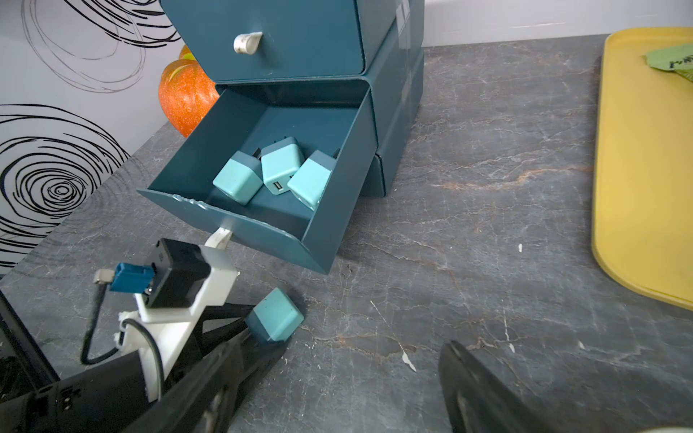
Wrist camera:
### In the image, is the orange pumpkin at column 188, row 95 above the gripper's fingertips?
Yep

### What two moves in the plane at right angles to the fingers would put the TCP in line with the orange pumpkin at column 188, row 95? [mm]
Left: 241 millimeters, then up: 76 millimeters

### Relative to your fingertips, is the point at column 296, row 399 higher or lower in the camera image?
Lower

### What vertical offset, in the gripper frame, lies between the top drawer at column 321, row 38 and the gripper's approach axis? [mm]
Up: 118 millimeters

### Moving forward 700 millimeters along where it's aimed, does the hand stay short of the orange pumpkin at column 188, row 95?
Nope

